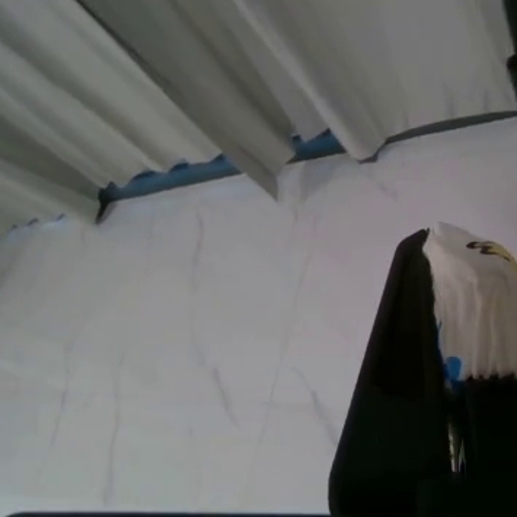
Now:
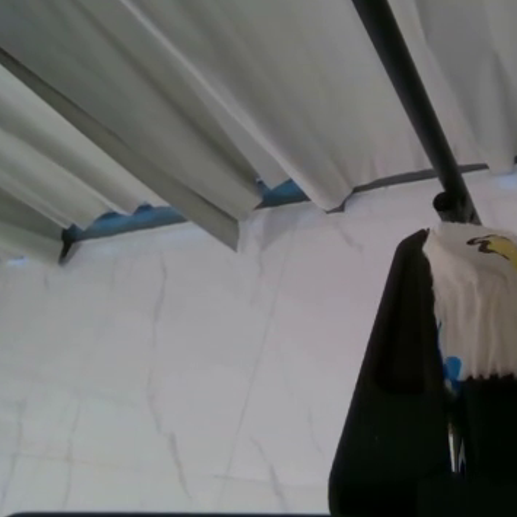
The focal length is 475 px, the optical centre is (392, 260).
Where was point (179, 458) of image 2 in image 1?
[224, 389]
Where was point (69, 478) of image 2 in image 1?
[117, 412]
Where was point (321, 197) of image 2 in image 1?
[356, 147]
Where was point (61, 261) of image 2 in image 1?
[98, 221]
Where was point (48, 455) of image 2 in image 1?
[95, 393]
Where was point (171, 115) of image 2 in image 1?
[216, 63]
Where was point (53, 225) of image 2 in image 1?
[91, 184]
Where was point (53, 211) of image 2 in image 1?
[92, 171]
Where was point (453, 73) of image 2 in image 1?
[489, 16]
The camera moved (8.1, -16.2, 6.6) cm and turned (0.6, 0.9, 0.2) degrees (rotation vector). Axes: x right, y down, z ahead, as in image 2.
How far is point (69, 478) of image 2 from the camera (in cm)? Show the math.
Match in image 1: (117, 412)
Lens distortion: too large to triangulate
Estimated depth ≈ 147.8 cm
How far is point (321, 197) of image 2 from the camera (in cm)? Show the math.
Match in image 1: (356, 147)
Lens distortion: small
Without the rotation = (356, 147) rotated by (-0.6, -0.9, -0.2) degrees = (348, 152)
Disparity in y = 152 − 197 = -45 px
Pixels from centre = 152 − 260 = -108 px
Depth = (focal length × move down − pixels from centre × move ahead) ÷ disparity = (475 × (-16.2) − (-108) × 6.6) ÷ (-45) = (-7695 − (-712.8)) ÷ (-45) = -6982.2 ÷ (-45) = 155.2 cm
